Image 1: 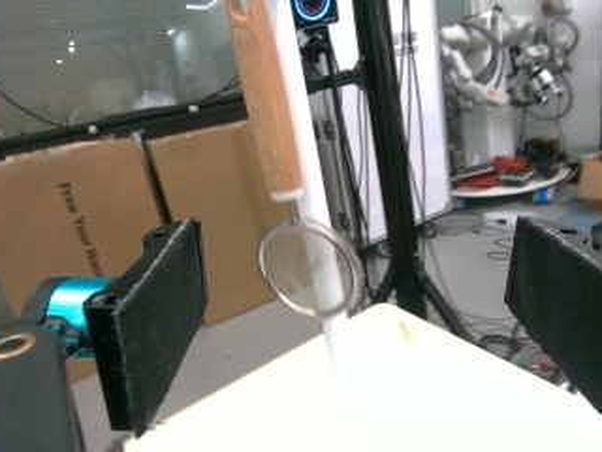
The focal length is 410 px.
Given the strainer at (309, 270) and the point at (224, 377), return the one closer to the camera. strainer at (309, 270)
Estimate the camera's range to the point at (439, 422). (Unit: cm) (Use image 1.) 42.1
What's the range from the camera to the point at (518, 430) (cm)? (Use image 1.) 39.5
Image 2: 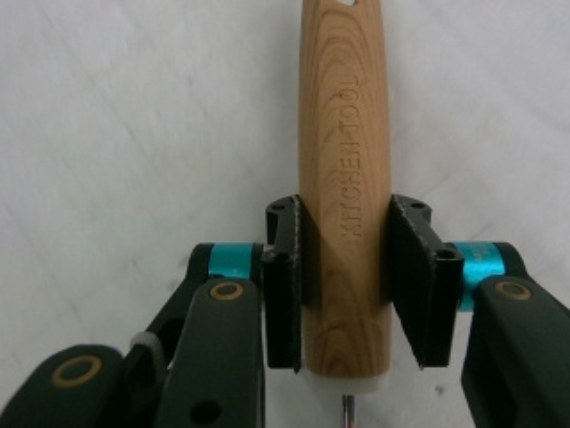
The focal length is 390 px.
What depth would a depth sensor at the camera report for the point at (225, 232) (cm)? 12.3
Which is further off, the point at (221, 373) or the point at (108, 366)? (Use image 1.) point at (221, 373)
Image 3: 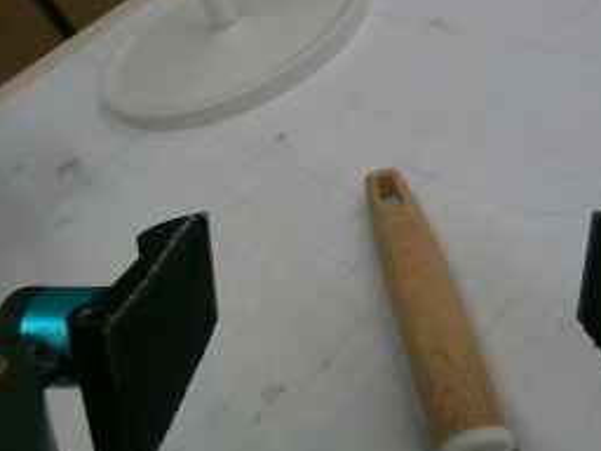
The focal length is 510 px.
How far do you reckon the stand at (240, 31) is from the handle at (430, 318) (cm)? 27.9
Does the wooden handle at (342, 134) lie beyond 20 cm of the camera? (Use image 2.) no
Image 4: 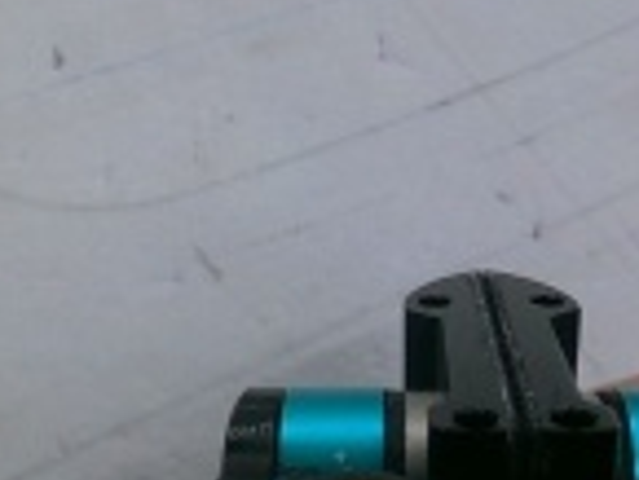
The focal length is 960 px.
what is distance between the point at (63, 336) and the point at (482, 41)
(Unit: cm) 8.3
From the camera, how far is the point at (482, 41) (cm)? 15.7
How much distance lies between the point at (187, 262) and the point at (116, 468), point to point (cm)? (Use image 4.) 2.9
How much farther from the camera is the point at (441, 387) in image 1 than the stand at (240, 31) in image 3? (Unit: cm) 10.5
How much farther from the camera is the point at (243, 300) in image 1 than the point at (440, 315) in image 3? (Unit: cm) 195.8
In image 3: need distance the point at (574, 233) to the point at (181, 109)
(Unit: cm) 23.6
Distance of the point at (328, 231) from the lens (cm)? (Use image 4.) 13.0
